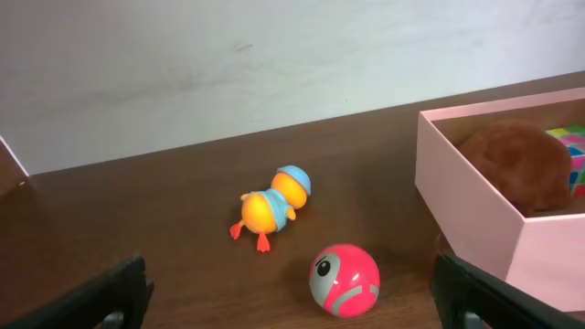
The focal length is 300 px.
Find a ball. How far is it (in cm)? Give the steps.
Location: (344, 277)
Edge pixels: (310, 281), (379, 281)
Size in pixels = 379 − 310 = 69 px
Physical size ≈ 5.5 cm
Distance from the camera = focal length × physical size / size in pixels = 300 × 5.5 / 69 = 23.9 cm
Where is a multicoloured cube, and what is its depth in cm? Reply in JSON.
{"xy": [569, 135], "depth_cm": 31.9}
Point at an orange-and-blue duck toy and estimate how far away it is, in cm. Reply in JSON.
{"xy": [269, 206], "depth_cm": 33.5}
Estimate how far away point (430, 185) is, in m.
0.34
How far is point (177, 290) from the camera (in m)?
0.31
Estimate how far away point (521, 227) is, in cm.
18.8
